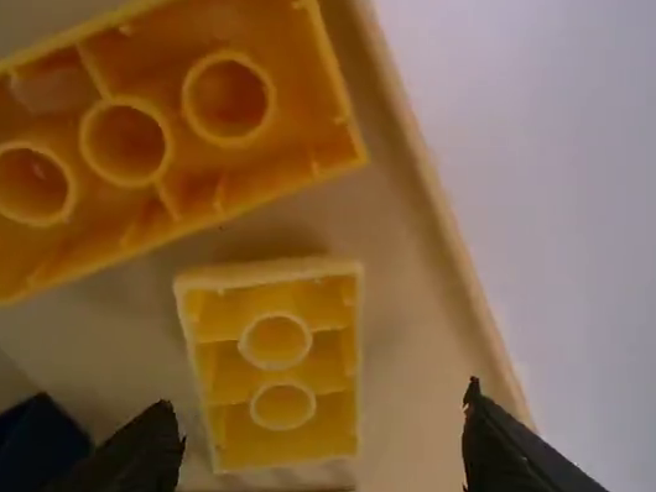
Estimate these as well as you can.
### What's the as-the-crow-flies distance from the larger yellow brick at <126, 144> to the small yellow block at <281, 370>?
Straight line: 49 millimetres.

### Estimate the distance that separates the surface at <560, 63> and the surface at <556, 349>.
Straight line: 77 millimetres.

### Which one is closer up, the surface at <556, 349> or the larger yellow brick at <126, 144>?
the larger yellow brick at <126, 144>

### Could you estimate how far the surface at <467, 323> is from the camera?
Estimated at 122 millimetres.

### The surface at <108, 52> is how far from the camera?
Looks like 69 millimetres.

